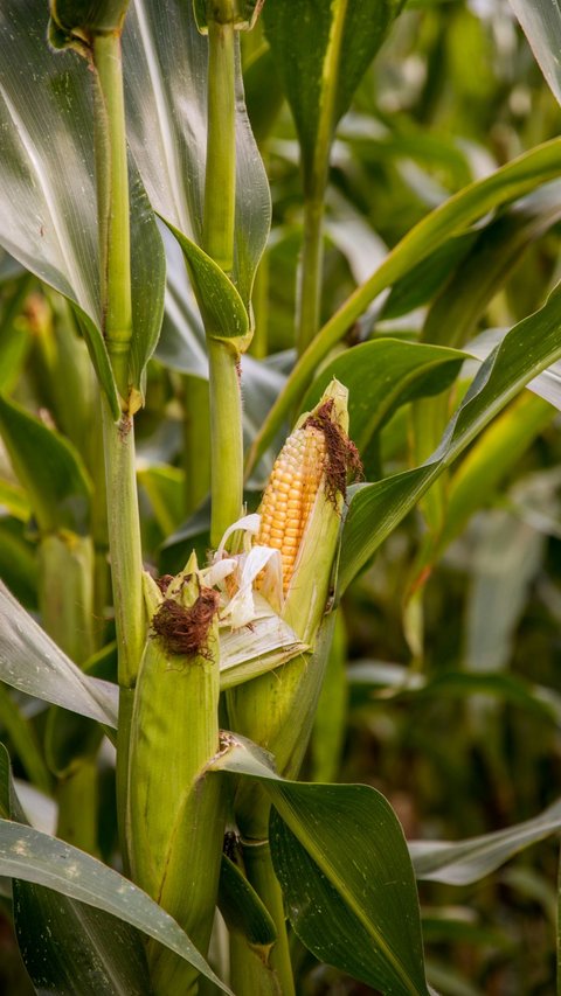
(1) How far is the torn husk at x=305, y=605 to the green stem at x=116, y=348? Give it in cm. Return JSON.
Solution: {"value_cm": 17.4}
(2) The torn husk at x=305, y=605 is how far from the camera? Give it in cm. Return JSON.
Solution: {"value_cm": 79.3}
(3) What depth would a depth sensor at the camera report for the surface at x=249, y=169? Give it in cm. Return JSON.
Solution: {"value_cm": 85.0}
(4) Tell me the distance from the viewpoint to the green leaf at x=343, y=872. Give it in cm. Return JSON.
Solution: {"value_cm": 80.7}
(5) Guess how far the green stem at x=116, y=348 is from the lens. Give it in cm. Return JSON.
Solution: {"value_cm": 77.4}
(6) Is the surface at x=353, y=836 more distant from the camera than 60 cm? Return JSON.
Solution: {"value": true}
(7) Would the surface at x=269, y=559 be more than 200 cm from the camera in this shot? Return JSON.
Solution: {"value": false}
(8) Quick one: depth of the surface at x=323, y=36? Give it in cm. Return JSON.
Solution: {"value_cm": 98.1}
